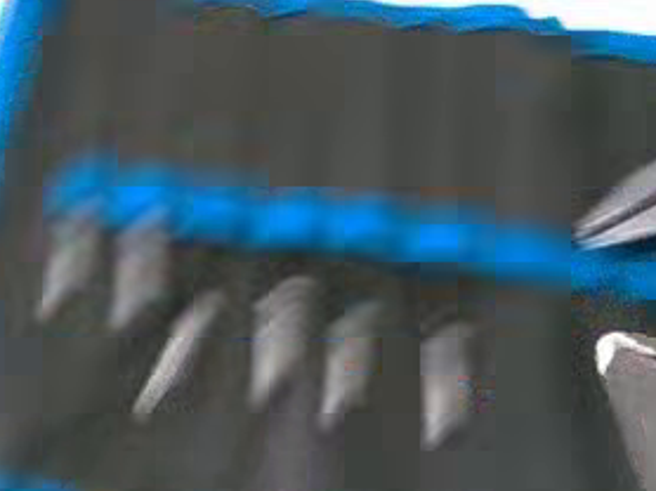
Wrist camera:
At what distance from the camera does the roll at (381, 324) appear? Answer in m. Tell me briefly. About 0.213 meters.
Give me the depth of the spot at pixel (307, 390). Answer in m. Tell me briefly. About 0.200 meters from the camera.
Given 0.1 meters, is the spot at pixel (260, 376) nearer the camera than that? no
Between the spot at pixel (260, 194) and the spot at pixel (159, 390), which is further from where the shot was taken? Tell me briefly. Farther: the spot at pixel (260, 194)
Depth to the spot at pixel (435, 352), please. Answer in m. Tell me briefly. Close to 0.212 meters.
